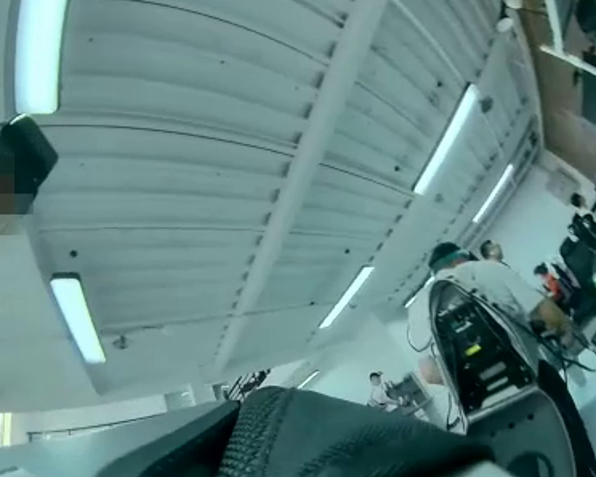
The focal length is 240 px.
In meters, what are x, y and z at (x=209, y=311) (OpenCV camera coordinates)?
(-1.062, 0.866, 2.687)

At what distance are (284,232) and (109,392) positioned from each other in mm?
3467

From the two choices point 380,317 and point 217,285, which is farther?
point 380,317

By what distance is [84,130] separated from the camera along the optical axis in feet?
3.54

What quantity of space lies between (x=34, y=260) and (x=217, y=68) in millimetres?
1748

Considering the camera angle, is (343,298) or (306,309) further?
(306,309)

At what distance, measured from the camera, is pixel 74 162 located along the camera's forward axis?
1.13m

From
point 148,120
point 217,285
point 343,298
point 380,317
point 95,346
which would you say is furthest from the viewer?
point 380,317

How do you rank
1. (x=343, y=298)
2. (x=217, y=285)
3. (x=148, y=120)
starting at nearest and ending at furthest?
(x=148, y=120), (x=217, y=285), (x=343, y=298)

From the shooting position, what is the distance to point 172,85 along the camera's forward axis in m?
1.26

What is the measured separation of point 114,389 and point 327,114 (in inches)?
170.27

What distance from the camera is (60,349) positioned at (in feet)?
5.38

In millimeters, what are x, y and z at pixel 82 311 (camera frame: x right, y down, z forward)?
(-1586, 485, 1302)

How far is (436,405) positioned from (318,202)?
4.70 m

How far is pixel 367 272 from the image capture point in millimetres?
3060

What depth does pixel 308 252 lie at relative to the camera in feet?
9.75

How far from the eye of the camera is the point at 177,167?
5.167 feet

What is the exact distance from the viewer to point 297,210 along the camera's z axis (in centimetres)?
217.4

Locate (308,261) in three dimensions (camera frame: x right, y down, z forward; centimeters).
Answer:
(13.5, 28.8, 308.4)

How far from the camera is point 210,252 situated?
219.0cm

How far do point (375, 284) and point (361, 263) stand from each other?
3.360 feet

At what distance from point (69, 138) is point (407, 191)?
11.606 ft

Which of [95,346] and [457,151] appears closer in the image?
[95,346]
